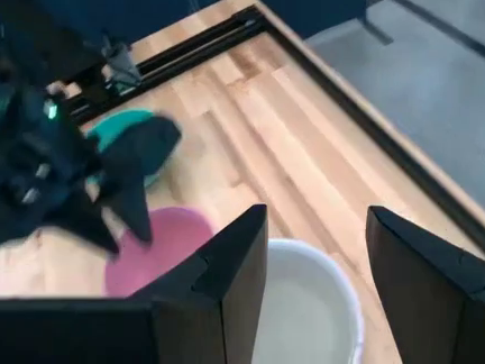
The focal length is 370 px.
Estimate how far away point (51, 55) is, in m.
0.59
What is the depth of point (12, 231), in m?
0.23
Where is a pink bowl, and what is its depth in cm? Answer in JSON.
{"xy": [179, 224], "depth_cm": 50.6}
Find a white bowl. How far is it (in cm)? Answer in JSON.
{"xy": [311, 328], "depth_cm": 43.3}
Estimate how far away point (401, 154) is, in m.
0.54
